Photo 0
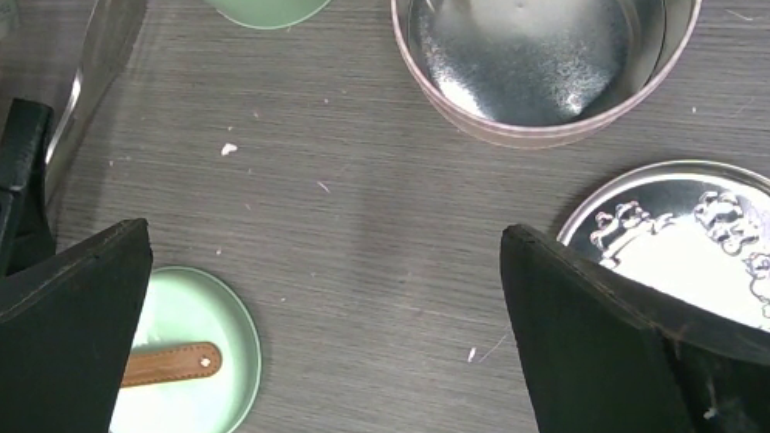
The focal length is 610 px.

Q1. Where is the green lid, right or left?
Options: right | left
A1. left

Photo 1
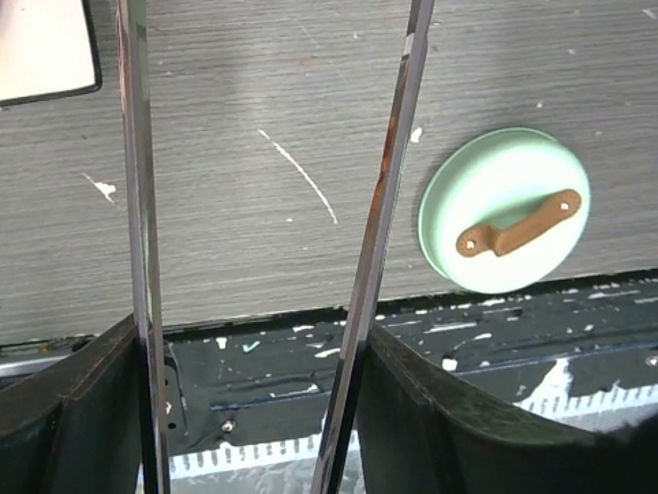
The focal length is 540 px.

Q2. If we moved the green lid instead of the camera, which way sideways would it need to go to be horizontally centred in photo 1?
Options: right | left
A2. left

